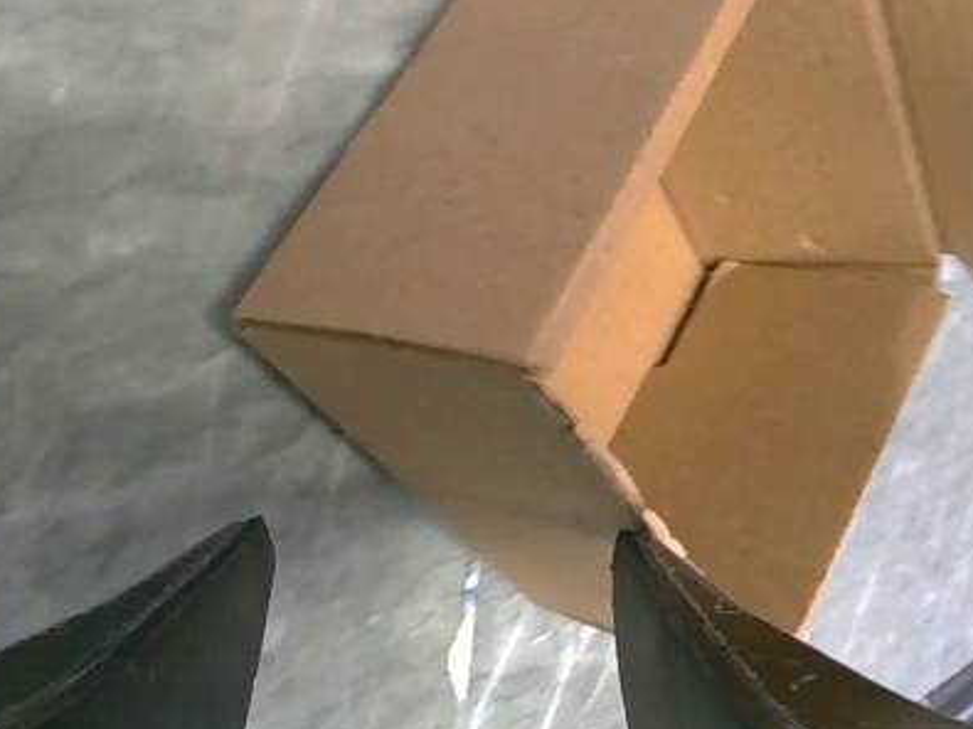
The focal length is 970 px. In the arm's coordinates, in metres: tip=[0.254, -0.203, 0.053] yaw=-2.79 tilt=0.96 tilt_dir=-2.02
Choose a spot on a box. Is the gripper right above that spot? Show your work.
Box: at (688, 57)
Going straight down, the gripper lands at: (280, 482)
Offset right in the picture ≈ 0.024 m
Offset up in the picture ≈ 0.071 m
Picture right, in the arm's axes = (cos(yaw), sin(yaw)) = (cos(-2.79), sin(-2.79)) = (-0.939, -0.344)
Picture up, in the arm's axes = (-sin(yaw), cos(yaw)) = (0.344, -0.939)
Move = offset right * picture right + offset up * picture up = 0.024 * (-0.939, -0.344) + 0.071 * (0.344, -0.939) = (0.002, -0.075) m
New position = tip + move = (0.254, -0.203) + (0.002, -0.075) = (0.256, -0.278) m
Distance to move = sqrt(0.002^2 + (-0.075)^2) = 0.075 m
Lined up (within 0.02 m)? 0.075 >= 0.02, so no
